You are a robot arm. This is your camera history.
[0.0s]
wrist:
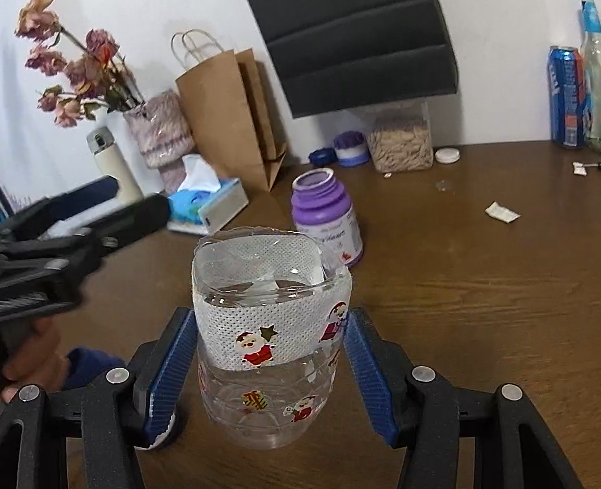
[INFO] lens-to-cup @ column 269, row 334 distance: 105 millimetres
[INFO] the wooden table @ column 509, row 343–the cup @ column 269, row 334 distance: 210 millimetres
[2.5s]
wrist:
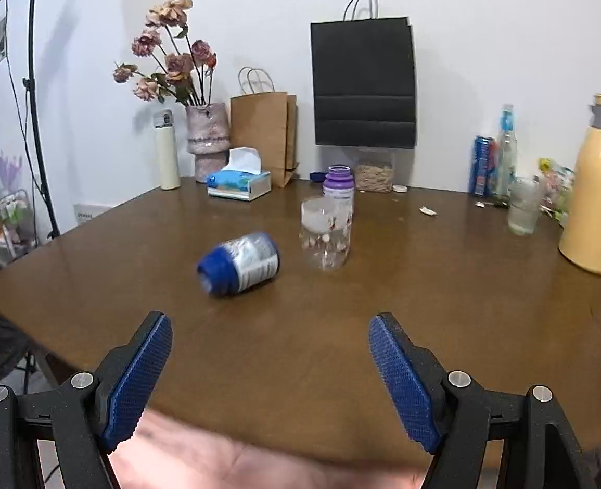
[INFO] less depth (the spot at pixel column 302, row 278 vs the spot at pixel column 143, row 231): The spot at pixel column 302, row 278
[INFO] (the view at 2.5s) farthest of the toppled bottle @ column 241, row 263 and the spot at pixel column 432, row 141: The spot at pixel column 432, row 141
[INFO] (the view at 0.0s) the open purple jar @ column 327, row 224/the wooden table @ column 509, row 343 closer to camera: The wooden table
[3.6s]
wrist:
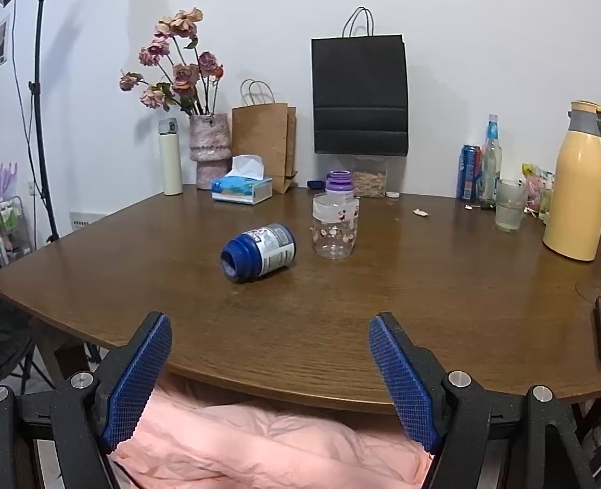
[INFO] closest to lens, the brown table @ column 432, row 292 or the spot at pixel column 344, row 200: The brown table @ column 432, row 292
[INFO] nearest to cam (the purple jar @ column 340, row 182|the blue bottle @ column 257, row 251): The blue bottle
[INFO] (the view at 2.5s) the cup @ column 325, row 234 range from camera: 428 millimetres
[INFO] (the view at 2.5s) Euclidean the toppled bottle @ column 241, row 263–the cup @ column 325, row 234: 121 millimetres
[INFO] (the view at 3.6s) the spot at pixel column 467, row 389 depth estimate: 72 millimetres
